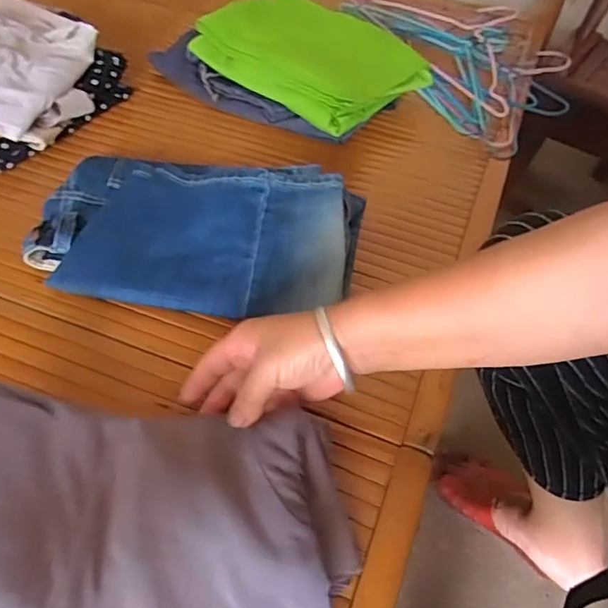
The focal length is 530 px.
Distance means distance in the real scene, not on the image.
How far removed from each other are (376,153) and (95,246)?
0.372 meters

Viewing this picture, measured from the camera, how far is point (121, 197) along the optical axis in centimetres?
55.5

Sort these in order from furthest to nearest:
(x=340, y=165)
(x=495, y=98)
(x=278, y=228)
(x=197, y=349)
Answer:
(x=495, y=98) → (x=340, y=165) → (x=278, y=228) → (x=197, y=349)

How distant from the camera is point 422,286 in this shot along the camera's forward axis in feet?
1.121

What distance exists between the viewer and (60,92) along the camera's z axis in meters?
0.629

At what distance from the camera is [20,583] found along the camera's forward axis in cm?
30.1

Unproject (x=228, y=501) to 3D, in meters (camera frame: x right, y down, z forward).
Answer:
(-0.050, 0.130, 0.342)

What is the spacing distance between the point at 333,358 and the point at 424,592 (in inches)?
17.74

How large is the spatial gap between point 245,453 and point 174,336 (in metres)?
0.151

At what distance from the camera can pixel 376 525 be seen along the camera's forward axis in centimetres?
37.2

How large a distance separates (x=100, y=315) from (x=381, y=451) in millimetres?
275

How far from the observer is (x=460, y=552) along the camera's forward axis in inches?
26.64

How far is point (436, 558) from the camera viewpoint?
0.672 m

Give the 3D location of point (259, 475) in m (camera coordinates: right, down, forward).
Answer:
(-0.030, 0.115, 0.349)

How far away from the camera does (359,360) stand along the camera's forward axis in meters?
0.361

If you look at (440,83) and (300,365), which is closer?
(300,365)

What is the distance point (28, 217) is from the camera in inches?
22.06

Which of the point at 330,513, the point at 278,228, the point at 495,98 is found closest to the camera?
the point at 330,513

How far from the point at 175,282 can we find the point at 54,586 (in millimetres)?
260

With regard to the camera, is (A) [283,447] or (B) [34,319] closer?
(A) [283,447]

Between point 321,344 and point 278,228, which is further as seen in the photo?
point 278,228

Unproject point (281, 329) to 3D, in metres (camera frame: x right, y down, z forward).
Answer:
(-0.015, 0.018, 0.363)

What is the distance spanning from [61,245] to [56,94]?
23.5cm
